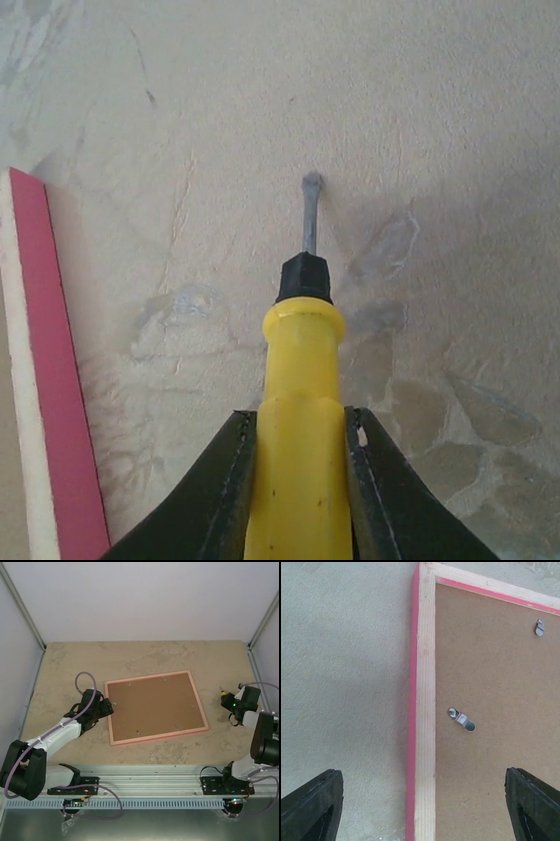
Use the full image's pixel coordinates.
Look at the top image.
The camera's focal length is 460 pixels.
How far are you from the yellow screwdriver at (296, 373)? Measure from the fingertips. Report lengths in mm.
15

